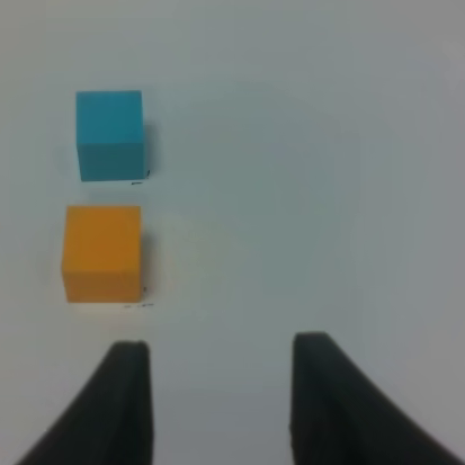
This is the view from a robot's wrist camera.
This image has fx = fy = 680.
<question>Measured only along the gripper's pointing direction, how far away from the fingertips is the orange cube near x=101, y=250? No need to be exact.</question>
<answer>Roughly 9 inches</answer>
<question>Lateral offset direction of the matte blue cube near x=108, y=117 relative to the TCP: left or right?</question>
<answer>Left</answer>
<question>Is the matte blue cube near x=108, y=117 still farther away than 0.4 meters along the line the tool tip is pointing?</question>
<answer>No</answer>
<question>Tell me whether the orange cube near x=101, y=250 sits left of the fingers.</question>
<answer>Yes</answer>
